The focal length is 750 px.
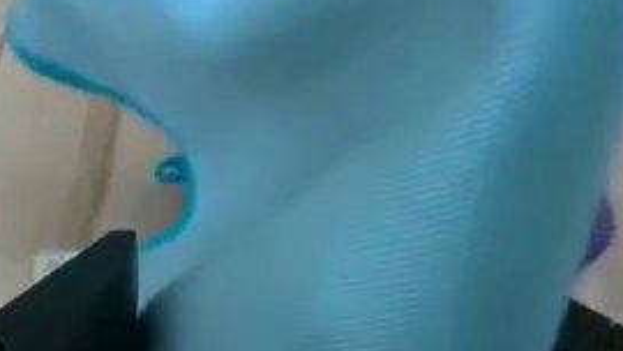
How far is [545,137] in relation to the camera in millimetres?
67

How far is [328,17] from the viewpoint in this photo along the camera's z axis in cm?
7.8

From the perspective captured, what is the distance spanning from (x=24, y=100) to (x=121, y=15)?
15.0 cm

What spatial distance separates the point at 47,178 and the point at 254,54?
0.16 metres

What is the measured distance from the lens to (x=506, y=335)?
0.07 meters

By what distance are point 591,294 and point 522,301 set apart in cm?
22.6

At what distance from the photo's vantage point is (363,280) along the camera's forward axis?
70mm

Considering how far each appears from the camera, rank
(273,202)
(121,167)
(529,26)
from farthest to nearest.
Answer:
(121,167), (273,202), (529,26)

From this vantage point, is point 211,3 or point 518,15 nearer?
point 518,15

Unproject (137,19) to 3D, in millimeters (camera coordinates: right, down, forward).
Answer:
(-23, -21, 97)

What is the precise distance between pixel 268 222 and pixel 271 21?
22mm

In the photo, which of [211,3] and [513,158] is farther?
[211,3]

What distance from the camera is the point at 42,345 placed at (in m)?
0.07

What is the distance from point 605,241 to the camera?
285mm

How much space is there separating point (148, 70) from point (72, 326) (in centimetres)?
3.9

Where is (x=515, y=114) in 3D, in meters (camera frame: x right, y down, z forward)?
(0.017, -0.005, 0.066)

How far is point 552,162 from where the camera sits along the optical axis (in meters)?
0.07

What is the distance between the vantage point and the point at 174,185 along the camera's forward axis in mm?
241

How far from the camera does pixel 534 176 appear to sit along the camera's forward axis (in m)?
0.07

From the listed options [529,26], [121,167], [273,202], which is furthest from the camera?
[121,167]

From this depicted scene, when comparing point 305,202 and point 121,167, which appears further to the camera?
point 121,167

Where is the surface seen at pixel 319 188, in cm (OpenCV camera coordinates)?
(0.1, 0.1, 7.7)

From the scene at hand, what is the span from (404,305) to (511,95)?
0.02 meters
